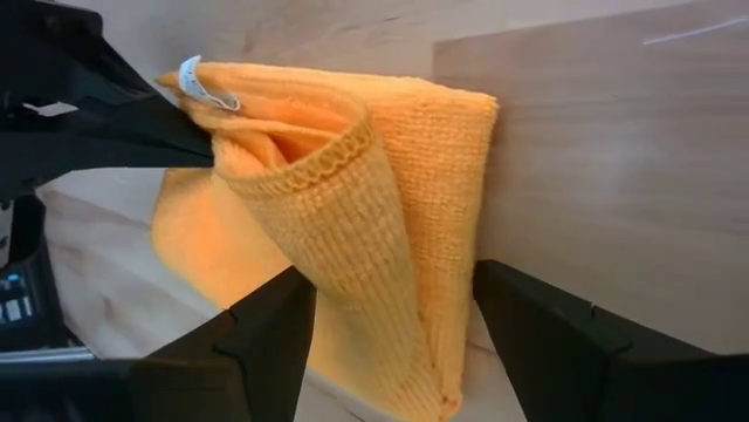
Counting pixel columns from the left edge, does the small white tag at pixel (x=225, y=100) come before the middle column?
yes

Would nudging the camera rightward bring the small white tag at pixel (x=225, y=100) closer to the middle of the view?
no

